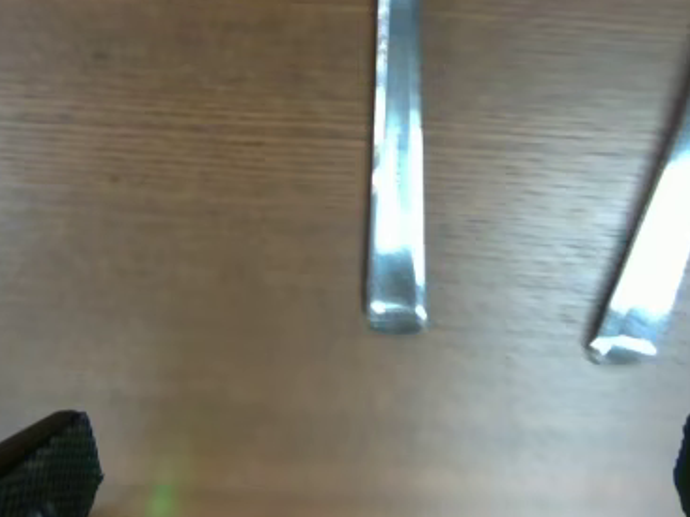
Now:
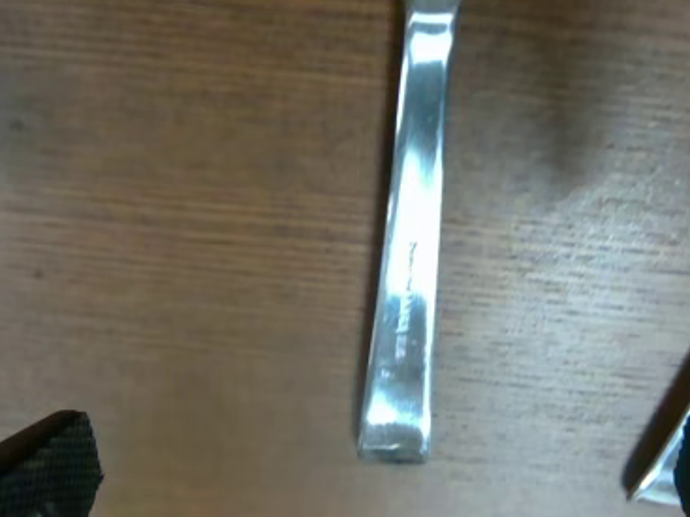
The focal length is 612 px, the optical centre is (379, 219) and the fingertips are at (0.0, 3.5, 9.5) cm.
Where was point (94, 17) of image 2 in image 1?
out of view
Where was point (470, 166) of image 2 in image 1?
[440, 73]
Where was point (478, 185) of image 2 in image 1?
[447, 88]
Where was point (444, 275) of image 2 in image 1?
[427, 164]
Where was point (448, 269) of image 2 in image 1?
[430, 159]
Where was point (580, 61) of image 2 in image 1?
out of view
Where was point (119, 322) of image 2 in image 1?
[175, 217]
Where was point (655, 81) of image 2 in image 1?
out of view
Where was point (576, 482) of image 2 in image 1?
[547, 346]
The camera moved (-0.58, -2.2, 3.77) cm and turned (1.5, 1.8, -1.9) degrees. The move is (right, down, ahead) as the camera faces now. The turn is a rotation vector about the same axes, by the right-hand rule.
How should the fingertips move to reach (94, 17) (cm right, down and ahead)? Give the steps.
Match in image 1: out of view, so can't triangulate
Estimated depth ~ 10.3 cm
Right of the camera = (x - centre x) * depth / focal length = (94 - 379) * 10.3 / 612 = -4.8 cm
Down from the camera = (y - centre y) * depth / focal length = (17 - 219) * 10.3 / 612 = -3.4 cm
Offset = (right, down, depth) - fingertips = (-4.8, -3.4, 10.3) - (0.0, 3.5, 9.5) = (-4.8, -6.9, 0.8) cm
Would the fingertips close on that exact spot? no
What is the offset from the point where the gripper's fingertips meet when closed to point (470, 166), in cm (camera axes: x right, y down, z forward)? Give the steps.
Match in image 1: (440, 73)
Lens distortion: small
Corrected for the turn = (440, 73) rotated by (-1.5, -1.8, 1.9) degrees = (425, 92)
Disparity in y = 92 - 166 = -74 px
Pixels from centre = 92 - 219 = -127 px
Depth = (focal length * move down - pixels from centre * move ahead) / disparity = (612 * (-2.2) - (-127) * 3.77) / (-74) = (-1346.4 - (-478.79)) / (-74) = -867.61 / (-74) = 11.7 cm
Right of the camera = (x - centre x) * depth / focal length = (470 - 379) * 11.7 / 612 = 1.7 cm
Down from the camera = (y - centre y) * depth / focal length = (166 - 219) * 11.7 / 612 = -1.0 cm
Offset = (right, down, depth) - fingertips = (1.7, -1.0, 11.7) - (0.0, 3.5, 9.5) = (1.7, -4.5, 2.2) cm
Would the fingertips close on that exact spot? no
